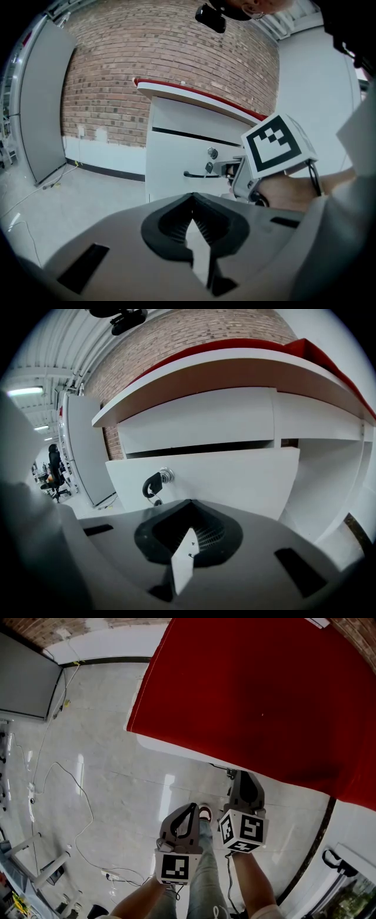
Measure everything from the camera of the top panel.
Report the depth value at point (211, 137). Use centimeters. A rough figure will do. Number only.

26

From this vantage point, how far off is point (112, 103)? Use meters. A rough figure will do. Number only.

0.58

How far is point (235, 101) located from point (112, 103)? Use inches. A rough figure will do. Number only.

46

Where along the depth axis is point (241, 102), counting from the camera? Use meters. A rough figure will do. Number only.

0.81

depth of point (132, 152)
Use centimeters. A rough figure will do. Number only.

77

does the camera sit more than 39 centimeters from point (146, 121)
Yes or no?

yes

